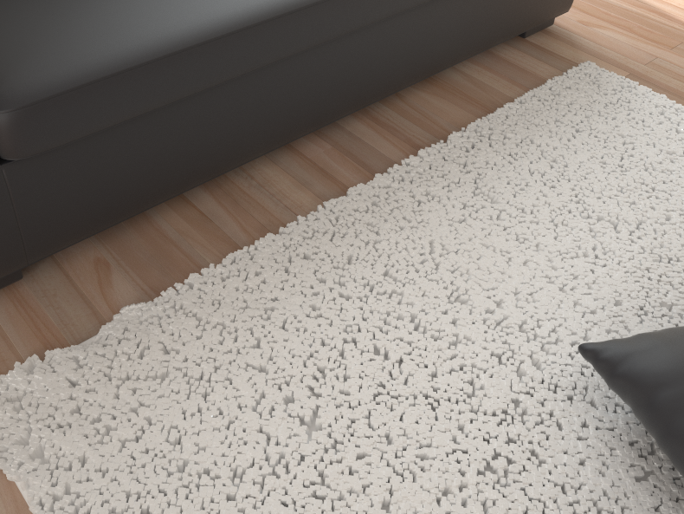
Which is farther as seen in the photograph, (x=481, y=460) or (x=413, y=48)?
(x=413, y=48)

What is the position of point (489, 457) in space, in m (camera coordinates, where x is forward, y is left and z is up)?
(1.40, -0.26, -0.34)

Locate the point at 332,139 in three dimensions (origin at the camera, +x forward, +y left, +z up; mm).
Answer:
(2098, 25, 327)

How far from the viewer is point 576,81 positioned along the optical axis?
7.59 feet

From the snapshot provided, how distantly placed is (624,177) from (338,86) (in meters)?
0.78

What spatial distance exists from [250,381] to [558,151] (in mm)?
1078

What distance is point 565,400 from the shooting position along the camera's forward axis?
1486 mm

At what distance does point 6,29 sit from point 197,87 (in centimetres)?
41

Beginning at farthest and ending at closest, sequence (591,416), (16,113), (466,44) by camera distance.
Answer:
(466,44)
(591,416)
(16,113)

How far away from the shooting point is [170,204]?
1871 mm

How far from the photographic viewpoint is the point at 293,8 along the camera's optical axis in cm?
168

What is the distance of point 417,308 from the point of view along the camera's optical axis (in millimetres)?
1629

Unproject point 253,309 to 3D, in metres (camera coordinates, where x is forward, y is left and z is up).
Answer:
(1.60, 0.18, -0.11)

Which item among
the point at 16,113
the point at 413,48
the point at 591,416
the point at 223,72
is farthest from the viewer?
the point at 413,48

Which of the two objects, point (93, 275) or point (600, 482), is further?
point (93, 275)

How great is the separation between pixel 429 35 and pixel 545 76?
19.2 inches

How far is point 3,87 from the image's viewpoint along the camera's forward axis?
138cm

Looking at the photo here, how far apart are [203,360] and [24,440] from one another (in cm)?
34

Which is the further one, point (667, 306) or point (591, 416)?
point (667, 306)

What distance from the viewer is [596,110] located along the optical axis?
2.20 meters

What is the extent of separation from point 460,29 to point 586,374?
44.5 inches

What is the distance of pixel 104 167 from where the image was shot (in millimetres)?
1600

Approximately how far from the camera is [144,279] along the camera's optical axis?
66.7 inches
